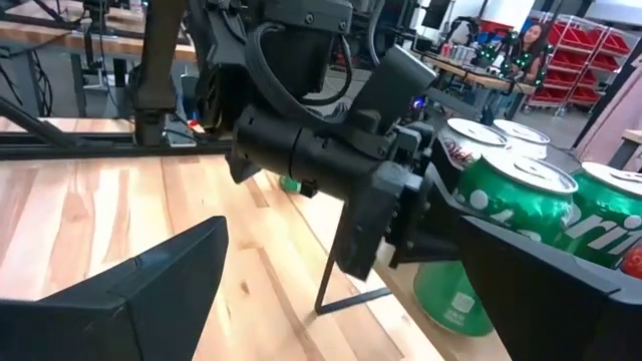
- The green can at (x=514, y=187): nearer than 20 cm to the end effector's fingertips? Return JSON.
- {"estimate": true}
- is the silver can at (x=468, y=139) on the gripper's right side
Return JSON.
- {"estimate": true}
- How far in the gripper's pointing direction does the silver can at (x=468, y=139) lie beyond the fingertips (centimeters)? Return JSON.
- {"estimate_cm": 17.1}
